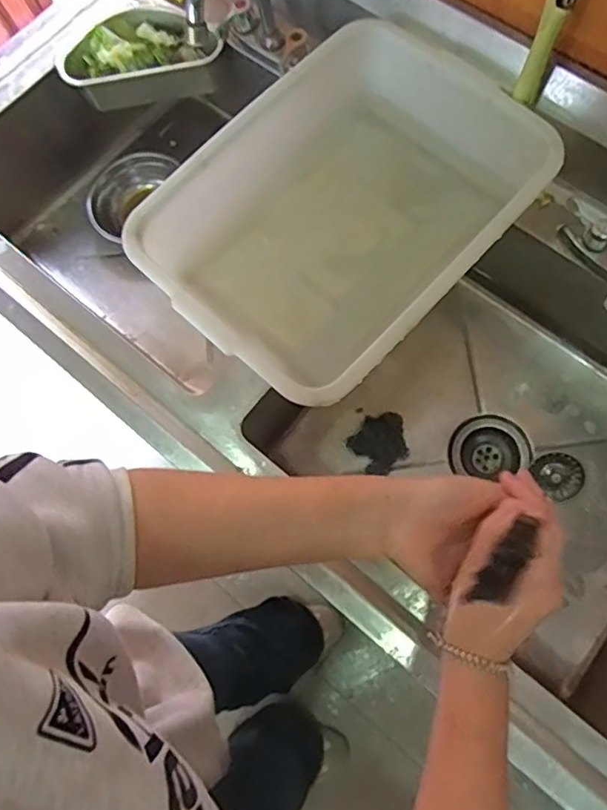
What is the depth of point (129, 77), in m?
0.80
